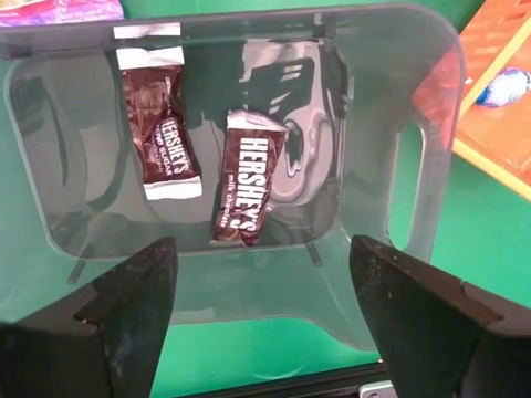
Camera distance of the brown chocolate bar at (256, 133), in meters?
Depth: 0.187 meters.
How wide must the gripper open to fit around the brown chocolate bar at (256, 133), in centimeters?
I'd estimate 2.6 centimeters.
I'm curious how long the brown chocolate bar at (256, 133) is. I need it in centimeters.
Estimated 6.9 centimeters.
